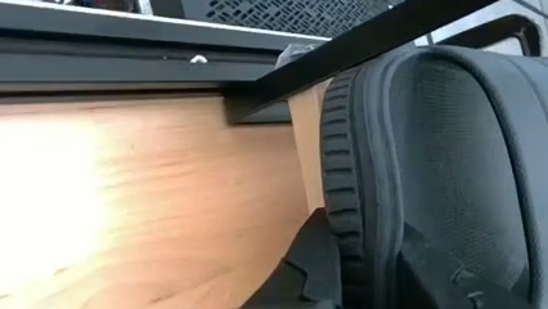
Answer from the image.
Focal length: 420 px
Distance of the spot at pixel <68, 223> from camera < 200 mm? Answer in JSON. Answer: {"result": true}
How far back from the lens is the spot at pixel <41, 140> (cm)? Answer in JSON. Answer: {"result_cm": 12.8}
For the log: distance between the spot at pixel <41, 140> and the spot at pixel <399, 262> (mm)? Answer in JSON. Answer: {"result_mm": 107}
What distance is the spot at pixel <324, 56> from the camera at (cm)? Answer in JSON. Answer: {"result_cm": 13.0}
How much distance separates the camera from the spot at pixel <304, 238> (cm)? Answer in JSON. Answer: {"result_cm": 8.6}
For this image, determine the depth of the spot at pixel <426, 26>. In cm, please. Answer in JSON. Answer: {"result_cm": 10.6}
